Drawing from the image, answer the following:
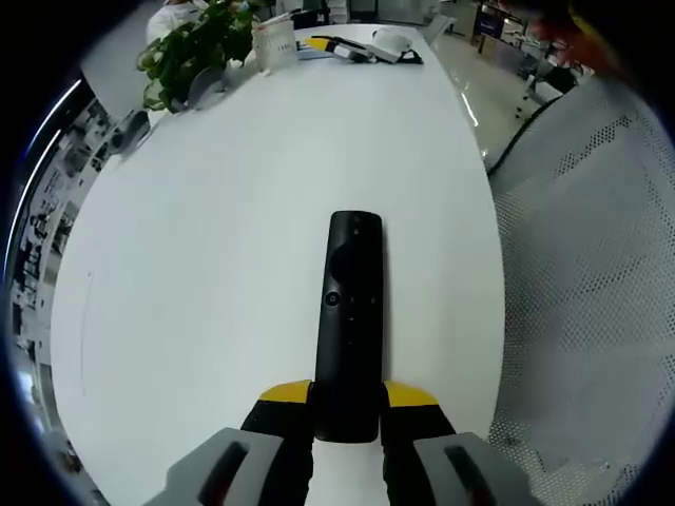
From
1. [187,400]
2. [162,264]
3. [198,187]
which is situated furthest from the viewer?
[198,187]

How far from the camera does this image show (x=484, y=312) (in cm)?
13.9

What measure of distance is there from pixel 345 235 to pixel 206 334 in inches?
5.32

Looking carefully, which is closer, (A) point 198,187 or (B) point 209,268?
(B) point 209,268

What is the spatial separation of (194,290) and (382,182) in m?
0.190

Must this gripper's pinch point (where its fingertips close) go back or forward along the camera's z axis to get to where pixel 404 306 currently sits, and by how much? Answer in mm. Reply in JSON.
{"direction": "forward", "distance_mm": 23}

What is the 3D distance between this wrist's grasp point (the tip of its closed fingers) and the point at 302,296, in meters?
0.051

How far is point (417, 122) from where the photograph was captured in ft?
0.705

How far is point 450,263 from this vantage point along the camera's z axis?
6.09 inches

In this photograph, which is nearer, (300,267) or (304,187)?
(300,267)

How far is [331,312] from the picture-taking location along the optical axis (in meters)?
0.119

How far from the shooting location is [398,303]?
14.8 centimetres

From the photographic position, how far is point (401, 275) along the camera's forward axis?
154 mm

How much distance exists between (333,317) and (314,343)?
0.123ft

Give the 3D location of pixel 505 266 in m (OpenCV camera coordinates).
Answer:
(0.134, -0.001, 0.154)

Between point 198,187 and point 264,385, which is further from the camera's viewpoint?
point 198,187

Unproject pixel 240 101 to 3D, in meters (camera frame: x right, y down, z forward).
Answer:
(-0.187, -0.289, 0.276)

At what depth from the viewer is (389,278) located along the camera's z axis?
15.4 cm

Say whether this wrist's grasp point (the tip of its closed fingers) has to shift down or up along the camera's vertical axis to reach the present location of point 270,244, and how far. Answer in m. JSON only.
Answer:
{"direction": "up", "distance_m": 0.069}

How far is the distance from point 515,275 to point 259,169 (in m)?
0.260

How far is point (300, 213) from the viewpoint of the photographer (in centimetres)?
17.8

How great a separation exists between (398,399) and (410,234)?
0.389 feet

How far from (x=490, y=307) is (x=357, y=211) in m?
0.120

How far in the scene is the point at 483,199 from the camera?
0.171 meters

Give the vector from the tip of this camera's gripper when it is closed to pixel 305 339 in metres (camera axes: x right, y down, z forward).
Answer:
(-0.026, -0.001, 0.019)

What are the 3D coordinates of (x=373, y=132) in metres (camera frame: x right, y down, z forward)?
(0.029, -0.147, 0.210)

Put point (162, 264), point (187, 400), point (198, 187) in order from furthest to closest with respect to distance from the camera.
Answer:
point (198, 187) > point (162, 264) > point (187, 400)
